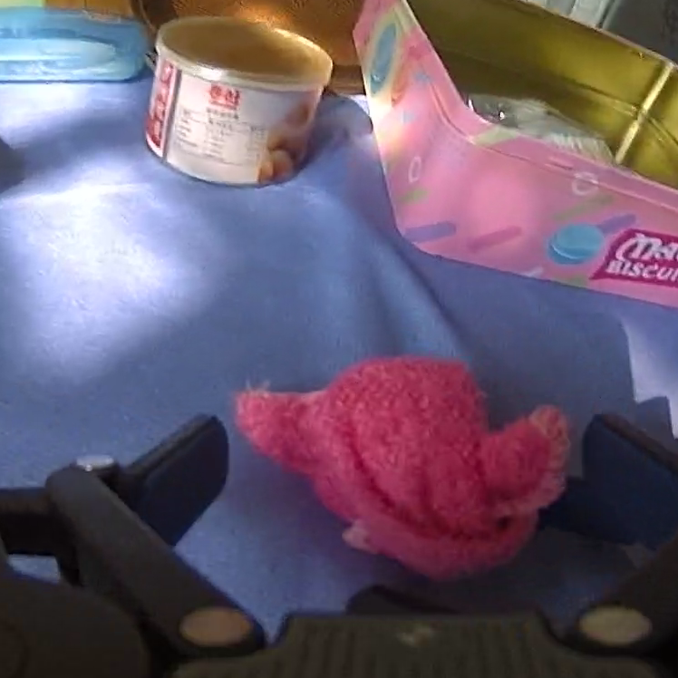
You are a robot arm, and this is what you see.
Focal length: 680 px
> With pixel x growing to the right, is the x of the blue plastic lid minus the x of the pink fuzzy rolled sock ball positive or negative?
Negative.
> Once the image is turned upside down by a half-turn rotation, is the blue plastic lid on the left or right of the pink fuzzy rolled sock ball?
Right.
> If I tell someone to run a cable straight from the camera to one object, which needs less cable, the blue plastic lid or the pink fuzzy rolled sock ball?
The pink fuzzy rolled sock ball.
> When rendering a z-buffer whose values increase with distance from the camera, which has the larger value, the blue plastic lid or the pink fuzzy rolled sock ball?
The blue plastic lid.
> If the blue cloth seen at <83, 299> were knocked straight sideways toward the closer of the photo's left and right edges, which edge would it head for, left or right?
Left.
